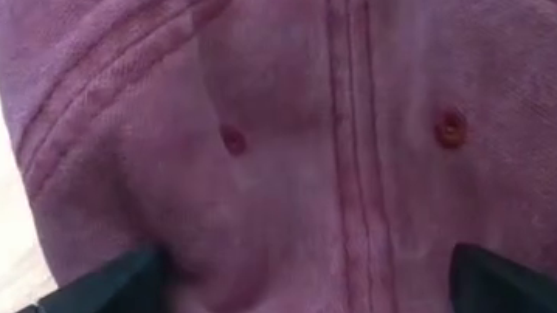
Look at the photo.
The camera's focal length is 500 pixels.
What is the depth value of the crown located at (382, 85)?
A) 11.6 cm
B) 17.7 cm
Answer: A) 11.6 cm
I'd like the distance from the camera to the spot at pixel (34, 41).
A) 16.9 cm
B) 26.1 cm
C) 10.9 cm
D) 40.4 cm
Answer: C) 10.9 cm
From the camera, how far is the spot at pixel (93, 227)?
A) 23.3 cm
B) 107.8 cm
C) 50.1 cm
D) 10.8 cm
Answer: D) 10.8 cm
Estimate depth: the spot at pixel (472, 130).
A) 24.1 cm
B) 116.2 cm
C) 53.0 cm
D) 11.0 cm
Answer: D) 11.0 cm
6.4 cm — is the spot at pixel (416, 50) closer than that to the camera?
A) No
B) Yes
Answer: A) No
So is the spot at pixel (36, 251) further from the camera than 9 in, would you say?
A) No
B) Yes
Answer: A) No
